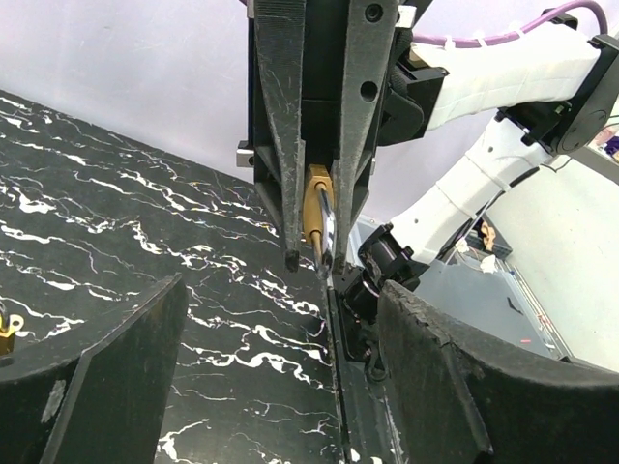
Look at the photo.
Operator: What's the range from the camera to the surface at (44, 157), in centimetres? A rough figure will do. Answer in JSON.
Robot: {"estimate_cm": 57}
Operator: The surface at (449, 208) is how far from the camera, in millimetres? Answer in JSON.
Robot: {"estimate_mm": 531}
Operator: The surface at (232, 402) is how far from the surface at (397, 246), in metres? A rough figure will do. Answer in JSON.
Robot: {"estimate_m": 0.29}
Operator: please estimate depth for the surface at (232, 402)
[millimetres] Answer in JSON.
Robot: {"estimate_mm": 440}
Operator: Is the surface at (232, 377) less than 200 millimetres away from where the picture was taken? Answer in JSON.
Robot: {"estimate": false}
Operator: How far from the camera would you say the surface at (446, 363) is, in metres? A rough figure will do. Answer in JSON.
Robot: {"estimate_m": 0.08}
